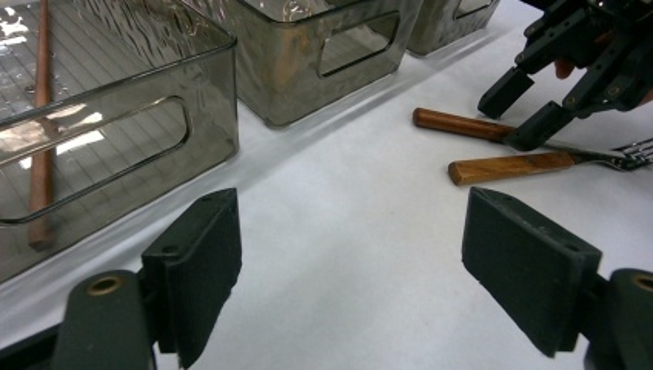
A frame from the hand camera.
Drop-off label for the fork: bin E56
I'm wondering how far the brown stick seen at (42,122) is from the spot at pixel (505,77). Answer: about 0.291 m
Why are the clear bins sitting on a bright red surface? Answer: The surface under the bins is white, not red.
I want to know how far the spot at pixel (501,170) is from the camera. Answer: about 0.230 m
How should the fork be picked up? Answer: Grip it by its wooden handle and keep clear of the pointed tines.
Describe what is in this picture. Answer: Dark robot grippers are over a white surface with see-through grey bins, one holding a thin brown stick, and a fork and another utensil with wooden handles lying nearby.
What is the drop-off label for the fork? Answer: Bin E56
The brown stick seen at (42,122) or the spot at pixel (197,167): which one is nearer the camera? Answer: the brown stick seen at (42,122)
